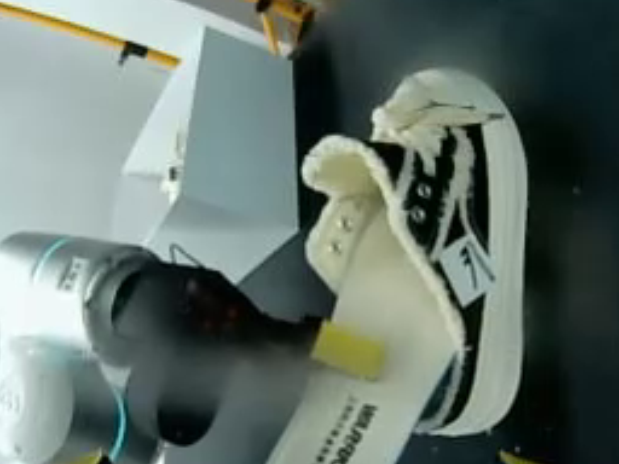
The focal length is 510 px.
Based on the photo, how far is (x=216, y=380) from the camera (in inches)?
12.34

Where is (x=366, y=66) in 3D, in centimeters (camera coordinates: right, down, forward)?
(6.2, -18.2, 53.8)

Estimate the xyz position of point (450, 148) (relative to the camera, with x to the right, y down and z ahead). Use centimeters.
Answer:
(8.7, -5.3, 30.7)

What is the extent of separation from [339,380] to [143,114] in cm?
194.0

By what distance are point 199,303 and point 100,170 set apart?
1686 mm

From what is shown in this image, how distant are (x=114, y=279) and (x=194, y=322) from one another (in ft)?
0.29

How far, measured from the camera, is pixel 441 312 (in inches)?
10.70

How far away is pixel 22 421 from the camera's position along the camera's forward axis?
0.34 metres

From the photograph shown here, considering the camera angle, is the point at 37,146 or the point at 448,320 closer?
the point at 448,320

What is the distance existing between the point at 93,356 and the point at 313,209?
282 millimetres

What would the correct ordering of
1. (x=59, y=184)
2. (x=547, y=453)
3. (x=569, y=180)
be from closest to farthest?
(x=547, y=453), (x=569, y=180), (x=59, y=184)

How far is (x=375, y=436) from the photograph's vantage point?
255 millimetres

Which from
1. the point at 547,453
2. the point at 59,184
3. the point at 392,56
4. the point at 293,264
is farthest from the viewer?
the point at 59,184

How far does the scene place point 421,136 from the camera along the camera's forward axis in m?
0.31

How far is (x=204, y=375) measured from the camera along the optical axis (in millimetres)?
308

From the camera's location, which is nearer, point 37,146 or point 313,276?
point 313,276

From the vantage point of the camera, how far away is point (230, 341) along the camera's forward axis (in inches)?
12.10

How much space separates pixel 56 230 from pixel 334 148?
1.62 metres

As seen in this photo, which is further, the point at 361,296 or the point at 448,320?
the point at 361,296

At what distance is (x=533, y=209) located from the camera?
0.31m

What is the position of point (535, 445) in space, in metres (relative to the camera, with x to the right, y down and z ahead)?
(0.132, 0.121, 0.256)

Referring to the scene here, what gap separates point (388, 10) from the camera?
0.53 m

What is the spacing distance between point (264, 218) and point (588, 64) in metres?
0.36
